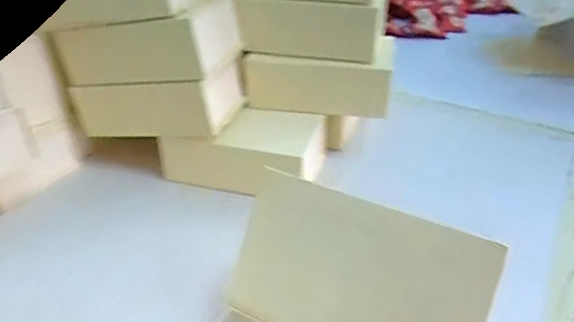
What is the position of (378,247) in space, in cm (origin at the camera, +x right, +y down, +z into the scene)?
(5.8, 5.5, 31.6)

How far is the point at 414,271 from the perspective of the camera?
1.017 feet

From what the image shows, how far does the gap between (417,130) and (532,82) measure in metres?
0.21

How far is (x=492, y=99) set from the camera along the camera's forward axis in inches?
28.77

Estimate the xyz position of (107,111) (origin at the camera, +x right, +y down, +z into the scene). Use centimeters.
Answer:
(-19.1, -5.3, 53.3)

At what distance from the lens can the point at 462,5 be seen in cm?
101.6

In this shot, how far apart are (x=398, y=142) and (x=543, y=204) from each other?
0.19 m

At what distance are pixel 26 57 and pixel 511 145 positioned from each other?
0.58 meters

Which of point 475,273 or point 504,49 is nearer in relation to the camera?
point 475,273

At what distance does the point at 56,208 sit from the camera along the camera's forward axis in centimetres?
54.2

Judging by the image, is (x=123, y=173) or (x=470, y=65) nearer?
(x=123, y=173)

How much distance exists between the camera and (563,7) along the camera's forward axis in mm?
760

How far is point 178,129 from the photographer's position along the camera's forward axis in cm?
51.8

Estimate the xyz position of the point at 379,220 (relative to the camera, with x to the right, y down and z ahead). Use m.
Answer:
(0.057, 0.037, 0.310)

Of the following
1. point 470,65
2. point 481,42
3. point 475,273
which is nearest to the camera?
point 475,273

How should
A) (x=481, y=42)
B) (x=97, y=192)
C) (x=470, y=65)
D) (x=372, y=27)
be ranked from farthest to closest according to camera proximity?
(x=481, y=42)
(x=470, y=65)
(x=97, y=192)
(x=372, y=27)

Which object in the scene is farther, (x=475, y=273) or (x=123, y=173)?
(x=123, y=173)

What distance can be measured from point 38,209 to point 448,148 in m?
0.50

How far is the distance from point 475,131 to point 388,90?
0.674 ft

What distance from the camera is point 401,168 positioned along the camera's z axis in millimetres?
674

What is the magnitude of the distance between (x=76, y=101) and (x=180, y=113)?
0.12m

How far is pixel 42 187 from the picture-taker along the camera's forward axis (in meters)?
0.54

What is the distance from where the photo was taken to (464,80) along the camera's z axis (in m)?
0.81
